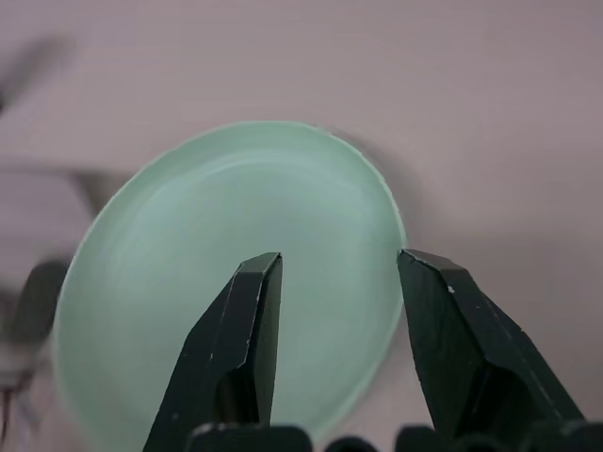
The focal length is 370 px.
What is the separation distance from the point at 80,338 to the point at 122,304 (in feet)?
0.09

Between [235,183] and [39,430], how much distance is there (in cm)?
16.6

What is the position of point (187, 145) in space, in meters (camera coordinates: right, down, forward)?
(-0.068, -0.051, 0.233)

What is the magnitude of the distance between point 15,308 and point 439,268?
0.26 metres

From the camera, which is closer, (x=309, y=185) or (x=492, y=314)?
(x=492, y=314)

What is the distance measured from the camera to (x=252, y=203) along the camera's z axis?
22.2 centimetres

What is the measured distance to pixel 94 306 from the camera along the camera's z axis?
0.673 feet

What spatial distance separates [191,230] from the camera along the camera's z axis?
0.23 meters

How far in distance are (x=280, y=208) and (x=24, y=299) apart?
0.17 meters

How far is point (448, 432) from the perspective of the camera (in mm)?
71

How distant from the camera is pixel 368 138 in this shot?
0.22 metres

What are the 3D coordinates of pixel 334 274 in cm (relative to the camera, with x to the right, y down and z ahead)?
(1.9, 2.3, 18.4)

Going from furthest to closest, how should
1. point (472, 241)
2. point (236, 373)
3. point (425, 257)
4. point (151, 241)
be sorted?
point (151, 241) → point (472, 241) → point (425, 257) → point (236, 373)

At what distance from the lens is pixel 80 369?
185mm

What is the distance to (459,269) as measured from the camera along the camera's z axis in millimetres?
80

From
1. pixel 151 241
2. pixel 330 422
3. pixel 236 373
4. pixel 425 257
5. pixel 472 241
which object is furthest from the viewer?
pixel 151 241

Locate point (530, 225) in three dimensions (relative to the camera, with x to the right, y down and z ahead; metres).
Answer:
(0.110, -0.001, 0.172)

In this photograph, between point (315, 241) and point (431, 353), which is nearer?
point (431, 353)

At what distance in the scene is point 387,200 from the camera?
178mm

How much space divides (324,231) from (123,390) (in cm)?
12.9

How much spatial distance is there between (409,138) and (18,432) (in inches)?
10.32

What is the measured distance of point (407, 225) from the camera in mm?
187

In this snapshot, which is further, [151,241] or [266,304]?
[151,241]
